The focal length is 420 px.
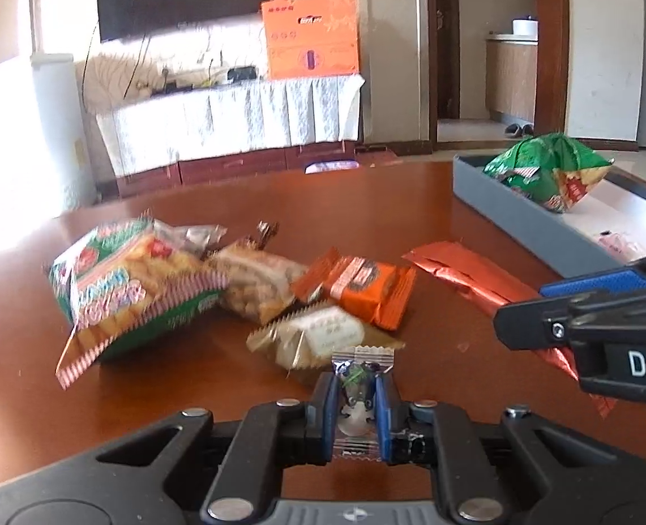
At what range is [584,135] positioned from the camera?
2.607 m

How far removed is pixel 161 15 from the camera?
1.888 metres

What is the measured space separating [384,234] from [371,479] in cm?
24.9

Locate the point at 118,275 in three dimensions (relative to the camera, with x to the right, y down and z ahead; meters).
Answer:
(-0.124, 0.006, 0.235)

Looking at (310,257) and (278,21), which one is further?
(278,21)

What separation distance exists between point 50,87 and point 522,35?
3307 millimetres

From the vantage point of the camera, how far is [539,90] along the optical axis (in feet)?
8.631

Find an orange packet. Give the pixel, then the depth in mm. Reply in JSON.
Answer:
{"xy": [369, 286], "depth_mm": 266}

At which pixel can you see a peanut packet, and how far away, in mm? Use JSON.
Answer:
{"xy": [256, 284], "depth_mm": 266}

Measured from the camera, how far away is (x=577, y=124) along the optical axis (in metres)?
2.562

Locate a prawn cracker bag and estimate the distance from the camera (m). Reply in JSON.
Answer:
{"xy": [131, 286], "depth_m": 0.235}

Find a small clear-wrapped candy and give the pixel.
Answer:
(358,383)

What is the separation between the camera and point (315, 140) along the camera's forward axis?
196.5 cm

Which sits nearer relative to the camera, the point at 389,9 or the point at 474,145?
the point at 389,9

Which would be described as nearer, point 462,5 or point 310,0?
point 310,0

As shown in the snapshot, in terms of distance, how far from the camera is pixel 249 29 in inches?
81.65

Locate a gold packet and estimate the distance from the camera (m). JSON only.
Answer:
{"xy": [318, 332], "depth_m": 0.211}

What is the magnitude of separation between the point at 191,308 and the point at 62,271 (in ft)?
0.326

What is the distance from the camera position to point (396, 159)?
85.21 inches

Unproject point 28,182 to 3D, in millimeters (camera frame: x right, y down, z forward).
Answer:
(-1400, -393, 1629)

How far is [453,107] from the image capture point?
368.8 centimetres

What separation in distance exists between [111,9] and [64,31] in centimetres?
37.4
